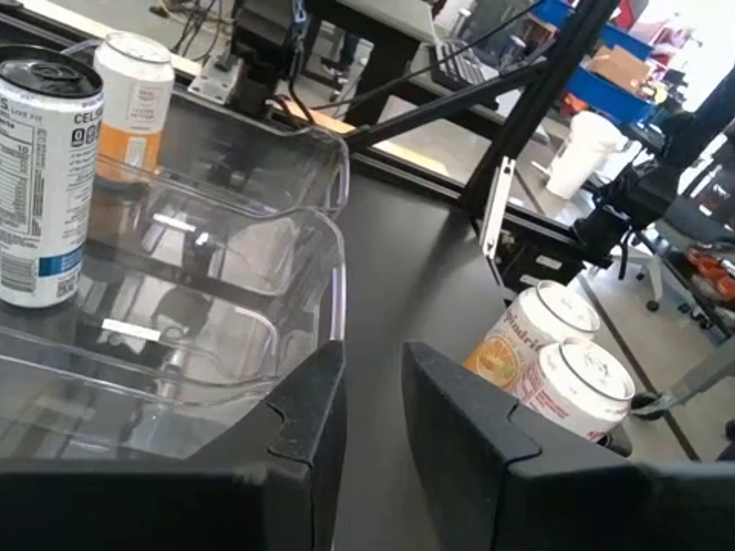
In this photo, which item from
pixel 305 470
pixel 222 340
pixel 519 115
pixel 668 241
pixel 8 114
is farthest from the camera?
pixel 668 241

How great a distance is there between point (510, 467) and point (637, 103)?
4.823 metres

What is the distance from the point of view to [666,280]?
3.680 m

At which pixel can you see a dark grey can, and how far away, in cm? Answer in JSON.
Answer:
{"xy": [40, 175], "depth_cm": 25.2}

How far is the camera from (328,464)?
2.96 inches

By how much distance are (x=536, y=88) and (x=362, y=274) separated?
410 mm

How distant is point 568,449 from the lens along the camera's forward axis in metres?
0.063

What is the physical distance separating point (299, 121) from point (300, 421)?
67.2 cm

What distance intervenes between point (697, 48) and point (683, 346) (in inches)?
100.26

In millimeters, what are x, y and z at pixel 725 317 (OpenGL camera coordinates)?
(2350, -279, -3408)

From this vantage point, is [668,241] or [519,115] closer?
[519,115]

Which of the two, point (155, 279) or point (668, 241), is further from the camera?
point (668, 241)

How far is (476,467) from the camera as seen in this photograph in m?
0.067

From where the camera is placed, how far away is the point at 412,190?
751 mm

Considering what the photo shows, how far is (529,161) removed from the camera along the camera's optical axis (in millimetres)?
4243

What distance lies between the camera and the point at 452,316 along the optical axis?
526 mm

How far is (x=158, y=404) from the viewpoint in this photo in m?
0.294

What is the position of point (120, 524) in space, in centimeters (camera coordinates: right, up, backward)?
(-1.8, -1.8, -3.5)
